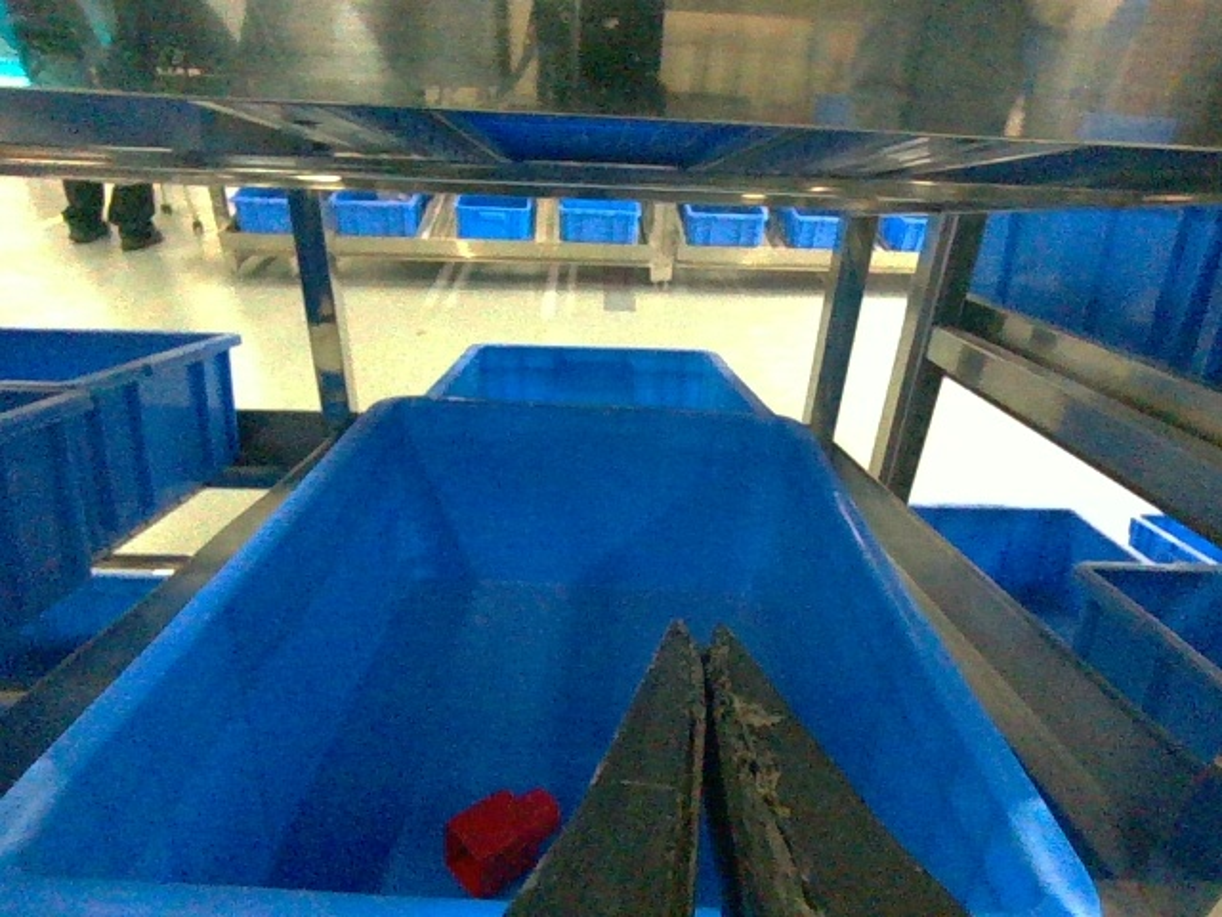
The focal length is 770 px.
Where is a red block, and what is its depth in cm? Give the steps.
Pixel: (501, 837)
Endpoints: (452, 872), (555, 797)
Size in the image = √((555 - 452)² + (872 - 797)²) = 127 px
Real size ≈ 6.1 cm
Distance from the camera = focal length × real size / size in the image = 770 × 6.1 / 127 = 37.0 cm
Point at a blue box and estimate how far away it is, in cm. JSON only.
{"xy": [289, 633], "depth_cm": 40.1}
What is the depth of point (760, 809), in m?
0.069
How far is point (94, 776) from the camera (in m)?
0.251
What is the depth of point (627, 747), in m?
0.075
